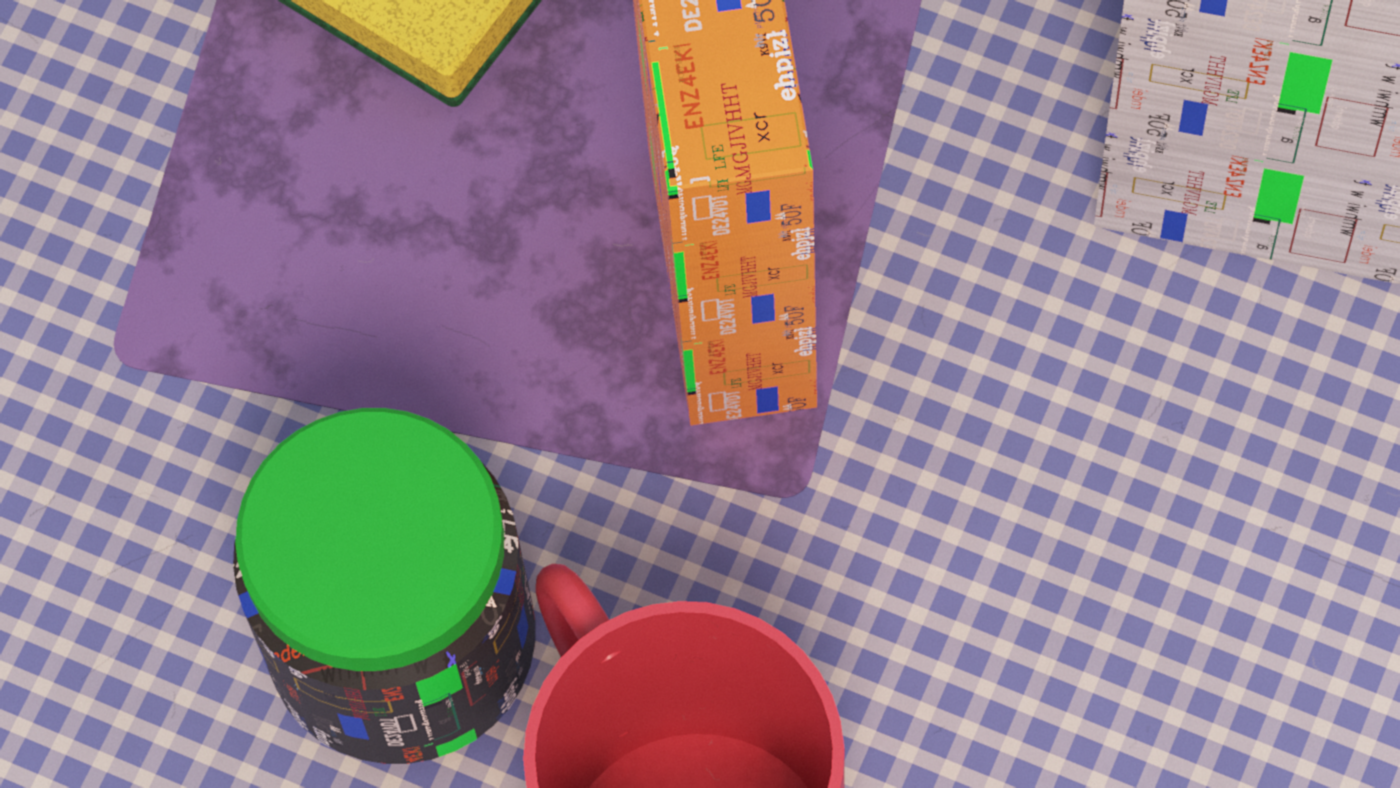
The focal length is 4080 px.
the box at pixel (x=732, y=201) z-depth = 42.8 inches.
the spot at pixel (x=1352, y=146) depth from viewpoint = 45.8 inches.
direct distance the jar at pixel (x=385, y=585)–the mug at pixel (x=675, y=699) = 3.8 inches.
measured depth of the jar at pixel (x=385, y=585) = 43.9 inches.
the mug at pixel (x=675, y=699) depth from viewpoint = 45.6 inches.
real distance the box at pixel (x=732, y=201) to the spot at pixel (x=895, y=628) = 6.9 inches.
